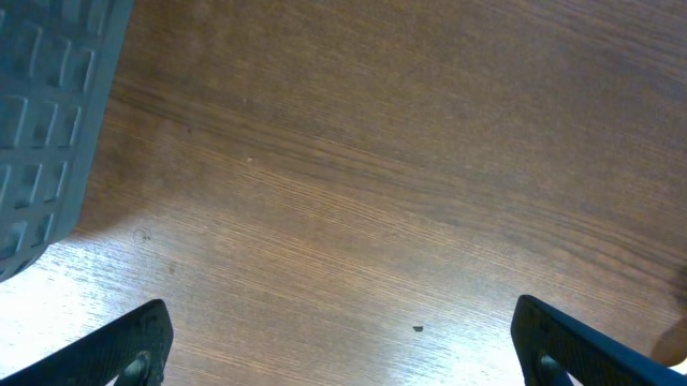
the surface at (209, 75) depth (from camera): 26.9cm.
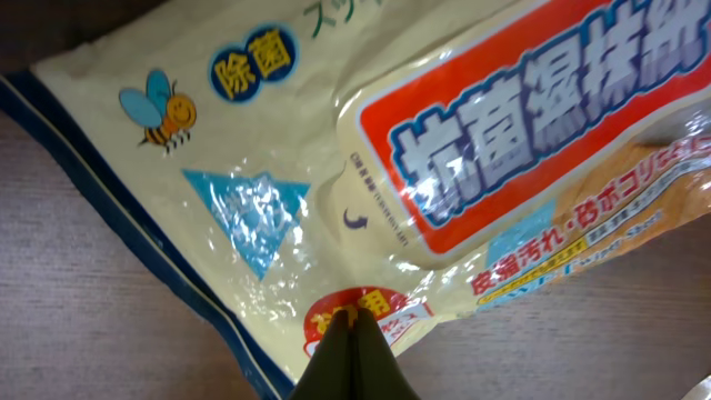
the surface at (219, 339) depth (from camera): 13.9cm.
